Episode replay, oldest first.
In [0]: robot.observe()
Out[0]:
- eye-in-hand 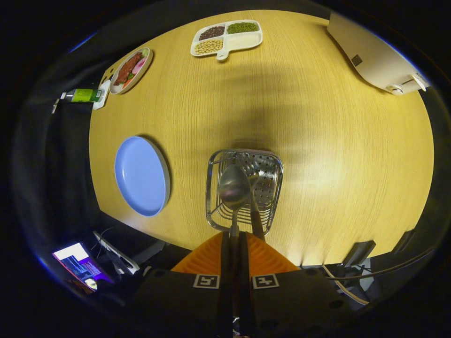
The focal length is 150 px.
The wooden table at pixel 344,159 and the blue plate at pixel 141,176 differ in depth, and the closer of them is the wooden table.
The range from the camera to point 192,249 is 337 mm.
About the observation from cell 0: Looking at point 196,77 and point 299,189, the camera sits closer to point 299,189.
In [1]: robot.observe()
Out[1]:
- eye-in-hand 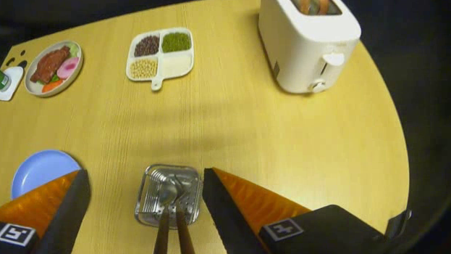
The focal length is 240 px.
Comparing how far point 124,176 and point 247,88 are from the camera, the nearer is point 124,176.
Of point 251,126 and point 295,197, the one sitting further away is point 251,126.
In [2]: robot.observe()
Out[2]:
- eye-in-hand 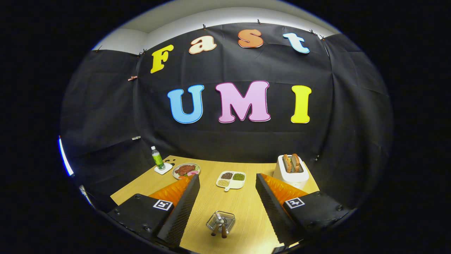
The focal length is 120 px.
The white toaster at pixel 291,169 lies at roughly 433 mm from the camera.
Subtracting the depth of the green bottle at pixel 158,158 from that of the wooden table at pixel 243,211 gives -348 mm.
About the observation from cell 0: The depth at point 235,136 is 248 mm.
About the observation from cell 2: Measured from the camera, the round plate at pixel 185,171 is 721 mm away.
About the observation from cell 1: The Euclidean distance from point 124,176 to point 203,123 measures 182 mm.
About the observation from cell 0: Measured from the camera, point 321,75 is 174 mm away.
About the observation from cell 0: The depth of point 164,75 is 291 mm.
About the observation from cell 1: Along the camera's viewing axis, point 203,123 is 437 mm out.
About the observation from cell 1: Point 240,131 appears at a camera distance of 425 mm.
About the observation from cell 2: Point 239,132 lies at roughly 836 mm from the camera.
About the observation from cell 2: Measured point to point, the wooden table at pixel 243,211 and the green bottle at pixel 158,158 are 704 mm apart.
